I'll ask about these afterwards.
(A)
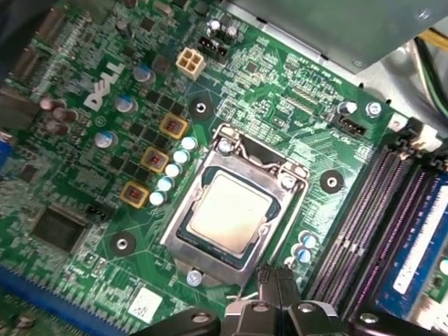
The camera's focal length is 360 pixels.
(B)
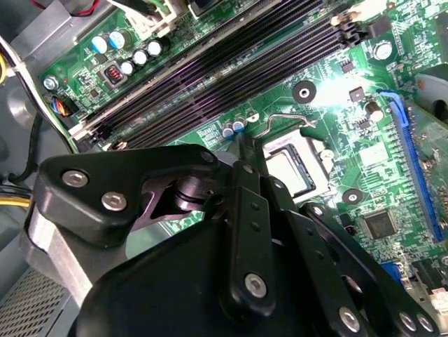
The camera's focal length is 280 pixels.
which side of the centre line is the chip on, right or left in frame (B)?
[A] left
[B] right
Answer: B
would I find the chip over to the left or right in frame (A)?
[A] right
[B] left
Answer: B
